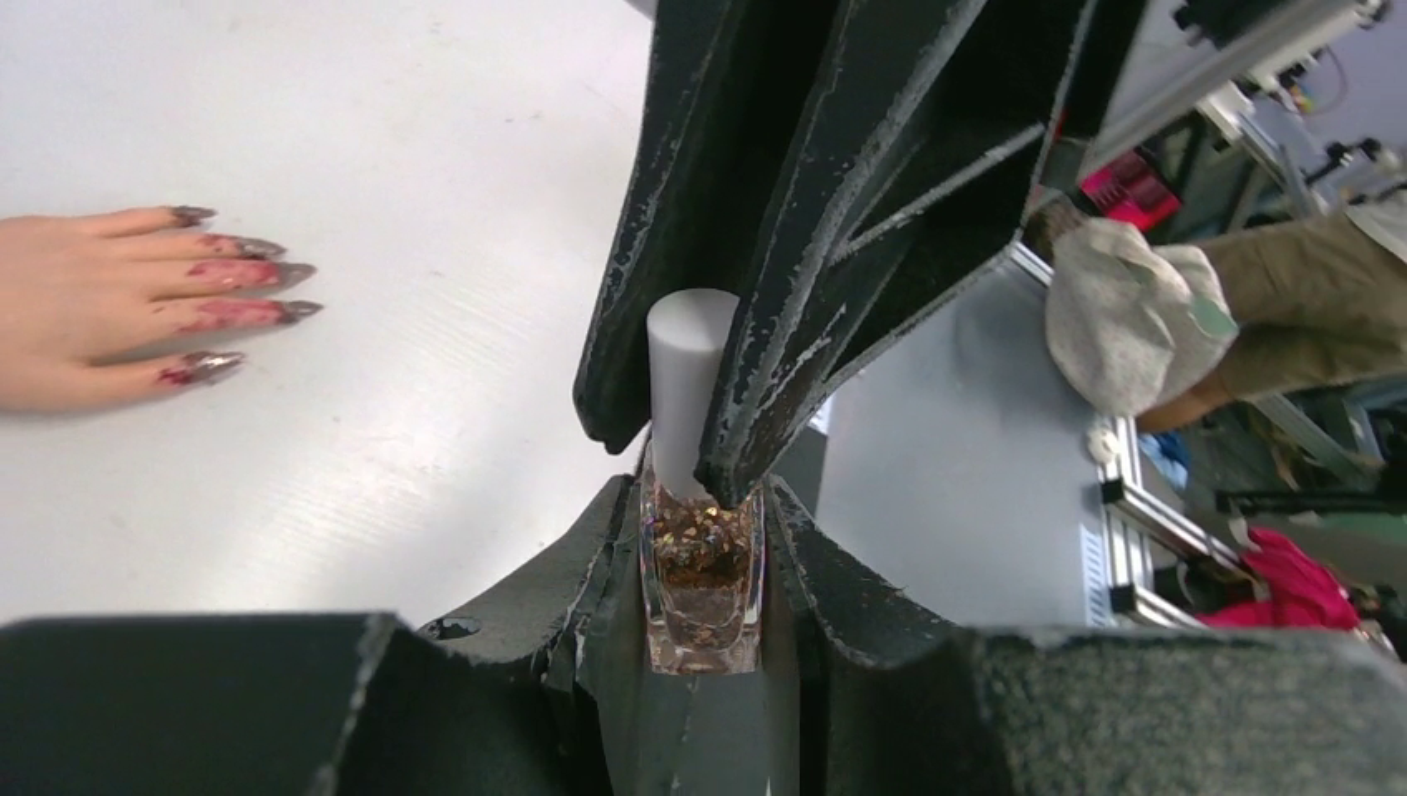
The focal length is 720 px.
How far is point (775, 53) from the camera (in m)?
0.108
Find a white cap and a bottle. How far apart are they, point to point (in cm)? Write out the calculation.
White cap: at (691, 315), depth: about 10.4 cm
Bottle: at (701, 539), depth: about 11.7 cm
Offset across the image: about 3.5 cm
Depth offset = 11.7 - 10.4 = 1.3 cm
Straight-line distance = sqrt(offset across the image^2 + depth offset^2) = sqrt(3.5^2 + 1.3^2) = 3.7 cm
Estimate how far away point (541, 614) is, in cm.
7.9
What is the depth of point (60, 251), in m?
0.314
